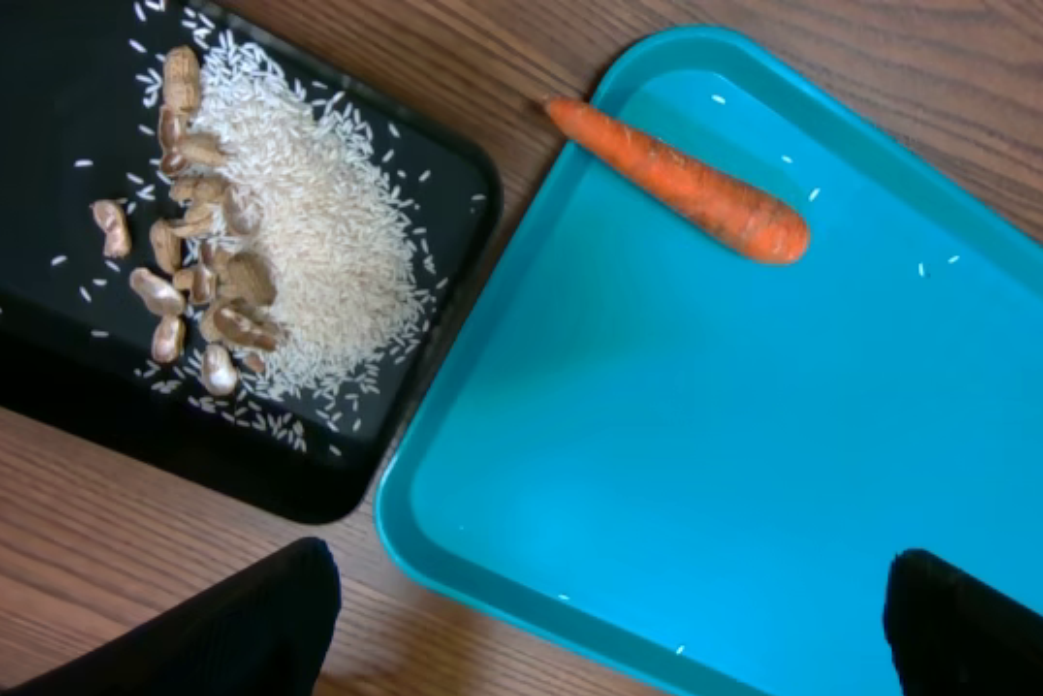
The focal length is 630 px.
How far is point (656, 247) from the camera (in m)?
0.30
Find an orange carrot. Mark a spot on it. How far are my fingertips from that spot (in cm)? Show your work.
Where the fingertips would meet: at (608, 573), depth ~ 9.5 cm
Orange carrot: at (739, 214), depth ~ 27.0 cm
Forward = object depth - fingertip depth = 27.0 - 9.5 = 17.5 cm
Right of the fingertips ~ 5.5 cm
Down from the fingertips ~ -9.2 cm
Distance = sqrt(forward**2 + right**2 + down**2) = sqrt(17.5**2 + 5.5**2 + (-9.2)**2) = 20.5 cm
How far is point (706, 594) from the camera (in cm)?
35.5
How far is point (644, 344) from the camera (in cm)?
31.1
